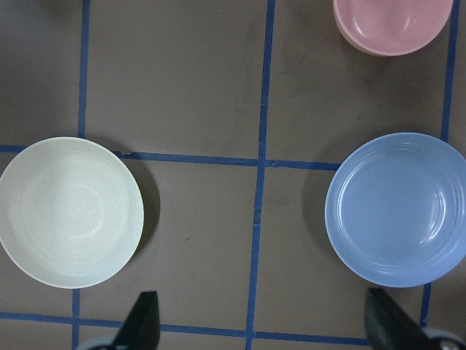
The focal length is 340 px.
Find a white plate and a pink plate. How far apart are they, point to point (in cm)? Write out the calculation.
White plate: pixel (71, 211), depth ≈ 46.4 cm
Pink plate: pixel (381, 27), depth ≈ 43.4 cm
Offset across the image ≈ 47.6 cm
Depth offset = 46.4 - 43.4 = 3.0 cm
Straight-line distance = √(offset across the image² + depth offset²) = √(47.6² + 3.0²) = 47.7 cm
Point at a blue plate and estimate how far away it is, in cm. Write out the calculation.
Location: (395, 222)
Edges: (395, 133), (395, 286)
Apparent size = 286 - 133 = 153 px
Physical size ≈ 19.9 cm
Depth = focal length · physical size / apparent size = 340 · 19.9 / 153 = 44.2 cm
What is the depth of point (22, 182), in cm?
45.6
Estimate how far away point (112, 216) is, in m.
0.463
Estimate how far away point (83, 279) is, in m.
0.457
